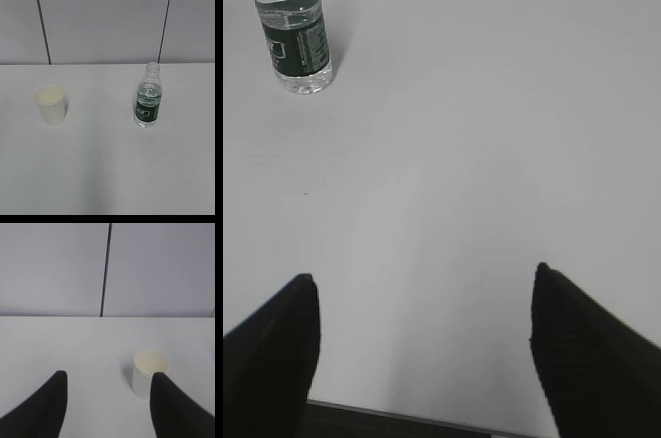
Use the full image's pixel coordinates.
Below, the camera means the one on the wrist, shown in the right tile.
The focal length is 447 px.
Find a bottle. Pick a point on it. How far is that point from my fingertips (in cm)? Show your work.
Where the fingertips would meet: pixel (426, 296), depth: about 12.1 cm
Bottle: pixel (296, 48), depth: about 41.3 cm
Ahead = object depth - fingertip depth = 41.3 - 12.1 = 29.2 cm
Right of the fingertips: about -12.2 cm
Down from the fingertips: about -16.7 cm
Distance = sqrt(ahead^2 + right^2 + down^2) = sqrt(29.2^2 + (-12.2)^2 + (-16.7)^2) = 35.8 cm
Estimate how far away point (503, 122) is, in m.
0.471
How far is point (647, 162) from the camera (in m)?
0.450
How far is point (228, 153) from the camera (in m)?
0.428
